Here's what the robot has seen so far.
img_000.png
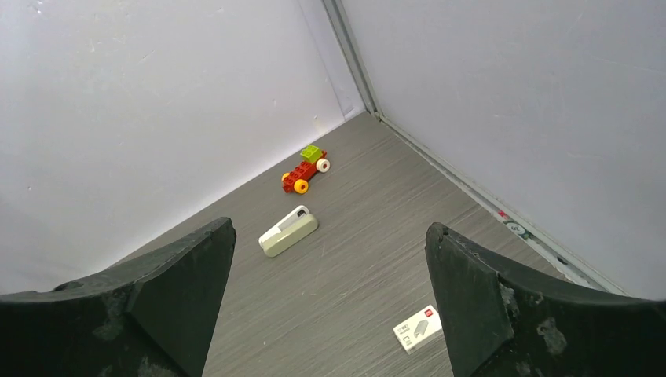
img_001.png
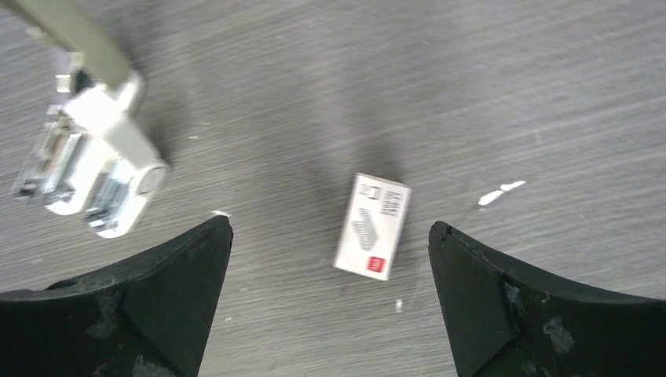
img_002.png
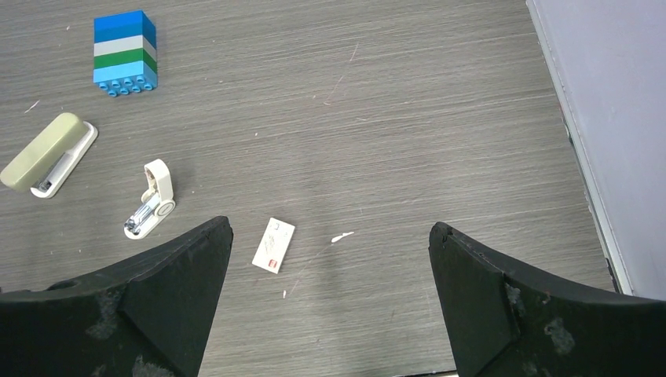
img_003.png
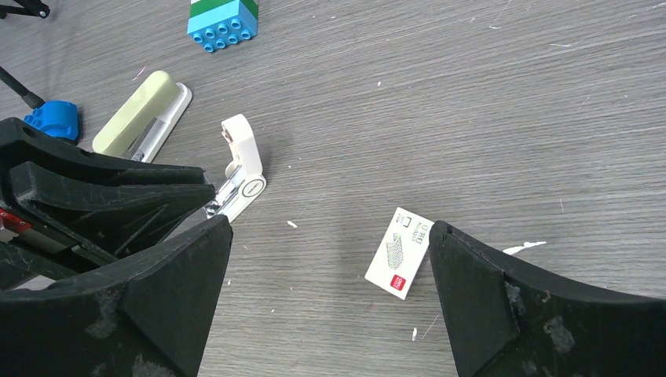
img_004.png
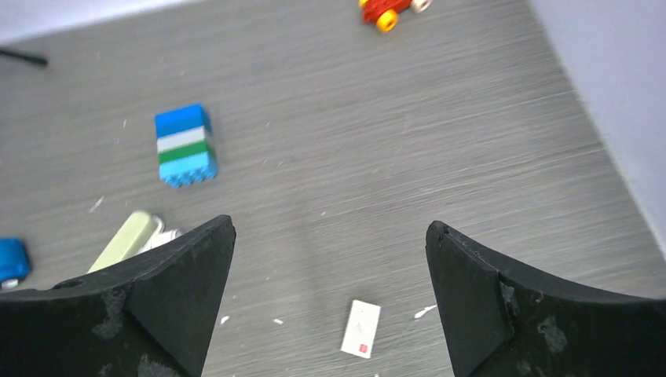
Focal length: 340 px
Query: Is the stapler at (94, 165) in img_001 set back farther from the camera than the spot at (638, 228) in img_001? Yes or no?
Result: yes
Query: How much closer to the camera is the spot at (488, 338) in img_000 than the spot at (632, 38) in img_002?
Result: 25.2 centimetres
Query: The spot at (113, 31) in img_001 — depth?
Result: 21.3 centimetres
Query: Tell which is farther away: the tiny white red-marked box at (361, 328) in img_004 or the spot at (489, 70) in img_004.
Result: the spot at (489, 70) in img_004
